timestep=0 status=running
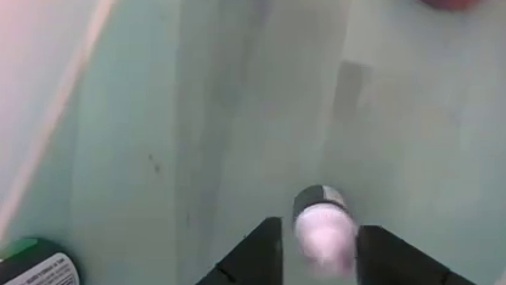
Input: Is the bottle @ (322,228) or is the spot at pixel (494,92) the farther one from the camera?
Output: spot at pixel (494,92)
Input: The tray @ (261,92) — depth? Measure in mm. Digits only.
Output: 138
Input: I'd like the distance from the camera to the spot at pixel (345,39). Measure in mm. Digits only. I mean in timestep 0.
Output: 132
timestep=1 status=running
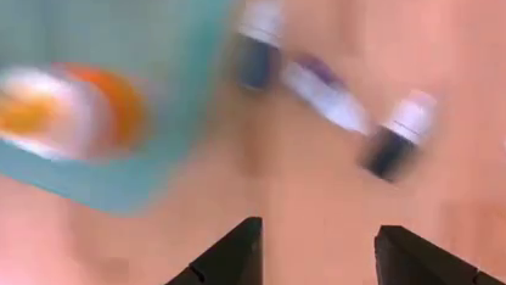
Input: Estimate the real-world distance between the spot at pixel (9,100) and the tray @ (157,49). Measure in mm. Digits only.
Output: 103
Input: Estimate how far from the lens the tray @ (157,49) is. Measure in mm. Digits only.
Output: 222
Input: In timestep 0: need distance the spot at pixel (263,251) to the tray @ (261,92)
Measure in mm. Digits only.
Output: 69
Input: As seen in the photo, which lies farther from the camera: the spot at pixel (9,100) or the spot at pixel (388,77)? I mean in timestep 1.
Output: spot at pixel (388,77)
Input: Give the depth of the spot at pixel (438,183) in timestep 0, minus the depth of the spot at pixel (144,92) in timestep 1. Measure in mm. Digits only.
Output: -94
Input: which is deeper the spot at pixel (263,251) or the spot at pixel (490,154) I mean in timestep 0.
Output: spot at pixel (490,154)
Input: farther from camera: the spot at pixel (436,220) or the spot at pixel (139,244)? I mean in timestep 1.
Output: spot at pixel (139,244)
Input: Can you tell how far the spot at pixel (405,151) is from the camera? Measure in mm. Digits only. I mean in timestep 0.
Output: 132
